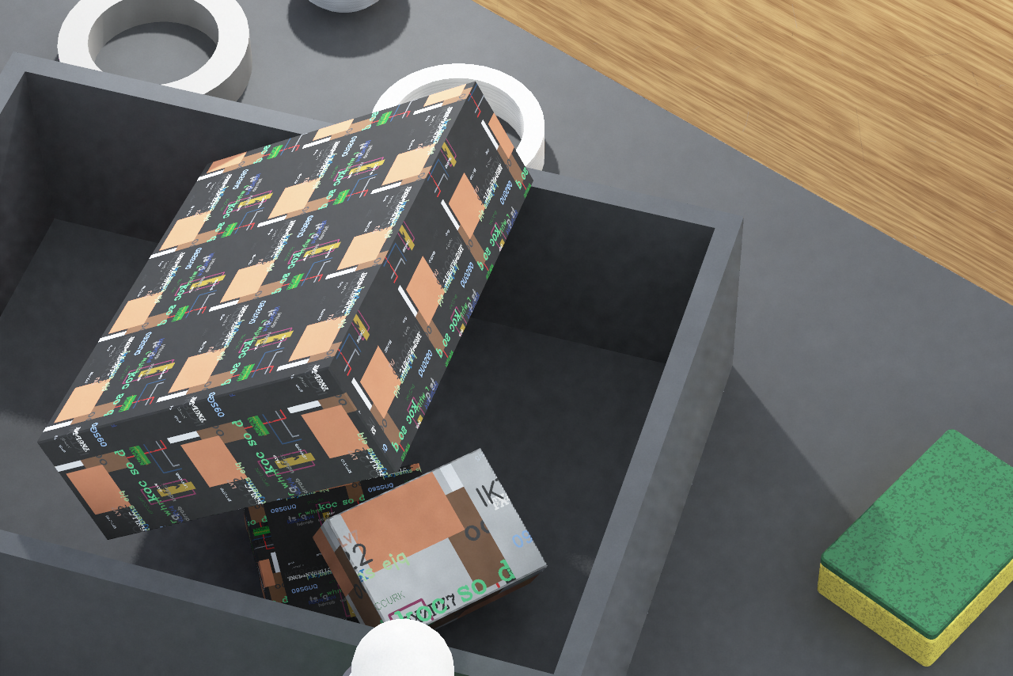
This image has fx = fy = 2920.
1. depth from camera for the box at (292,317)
133 centimetres
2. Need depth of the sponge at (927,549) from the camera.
145 centimetres
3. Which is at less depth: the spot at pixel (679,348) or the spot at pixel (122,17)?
the spot at pixel (679,348)
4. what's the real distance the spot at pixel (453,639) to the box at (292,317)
21 centimetres
